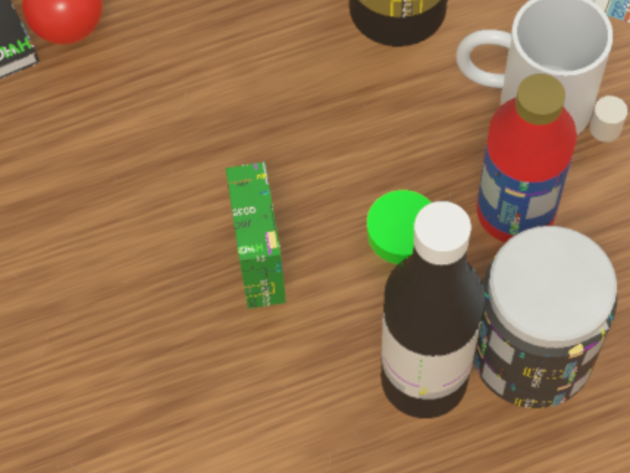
Tell me if the bottle near column 526, row 159 is beyond 30 in from the camera. Answer yes or no.
=> yes
How far does the camera sit from the spot at column 288, row 259? Answer in a sentence.
=> The spot at column 288, row 259 is at a depth of 40.4 in.
Checking: how far is the mug near column 551, row 44 from my camera right now? Answer in a sentence.
=> Looking through the camera, the mug near column 551, row 44 is about 41.8 in away.
what depth is the cap near column 394, row 224 at
Answer in a sentence.
=> The z-distance from the camera to the cap near column 394, row 224 is 40.0 in.
The spot at column 410, row 237 is less than 61 in from camera, true? Answer yes or no.
=> yes
camera to the spot at column 290, row 110 distance pls
Answer in a sentence.
=> The spot at column 290, row 110 sits 42.5 in from the camera.
How far away from the viewer does the spot at column 33, row 5 sit? Answer in a sentence.
=> The spot at column 33, row 5 sits 42.2 in from the camera.
Camera-to-spot at column 11, row 279 range? Answer in a sentence.
=> From the viewpoint of this photo, the spot at column 11, row 279 is 40.3 in away.
